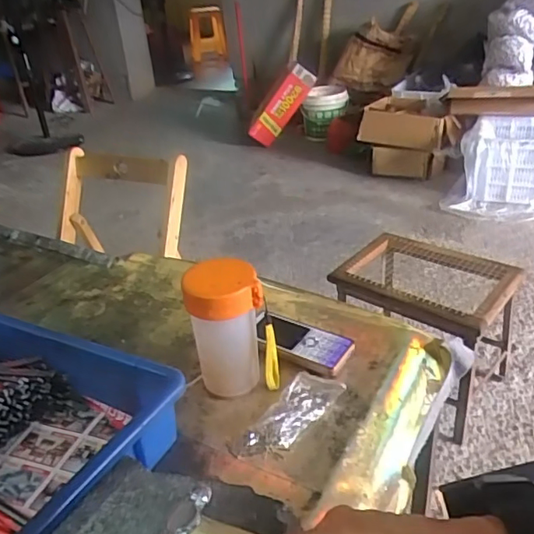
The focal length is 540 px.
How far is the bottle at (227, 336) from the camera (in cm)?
53.1
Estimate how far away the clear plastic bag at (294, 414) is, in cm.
51.3
